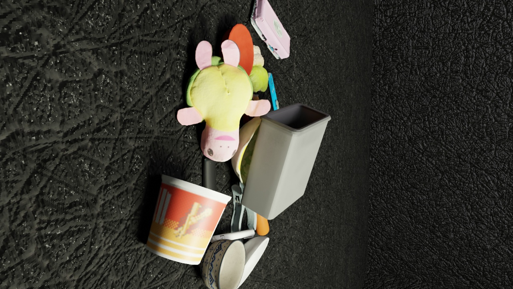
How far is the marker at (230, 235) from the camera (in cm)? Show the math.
Edge pixels: (211, 239), (254, 232)
Physical span across the line of sight ~ 10.2 cm
Span in pixels = sqrt((254 - 211)**2 + (239 - 232)**2) = 44 px
Focal length ~ 370 px
Depth = focal length * physical span / span in pixels = 370 * 10.2 / 44 = 85.8 cm
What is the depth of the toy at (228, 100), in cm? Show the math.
Edge pixels: (200, 41), (258, 116)
Physical span across the line of sight ~ 18.4 cm
Span in pixels = sqrt((258 - 200)**2 + (116 - 41)**2) = 95 px
Depth = focal length * physical span / span in pixels = 370 * 18.4 / 95 = 71.7 cm
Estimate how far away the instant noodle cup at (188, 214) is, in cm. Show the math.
Edge pixels: (195, 184), (171, 260)
Physical span across the line of sight ~ 13.6 cm
Span in pixels = sqrt((195 - 171)**2 + (260 - 184)**2) = 80 px
Depth = focal length * physical span / span in pixels = 370 * 13.6 / 80 = 62.9 cm
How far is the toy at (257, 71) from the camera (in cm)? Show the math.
Edge pixels: (253, 45), (265, 90)
Physical span across the line of sight ~ 11.4 cm
Span in pixels = sqrt((265 - 253)**2 + (90 - 45)**2) = 47 px
Depth = focal length * physical span / span in pixels = 370 * 11.4 / 47 = 89.7 cm
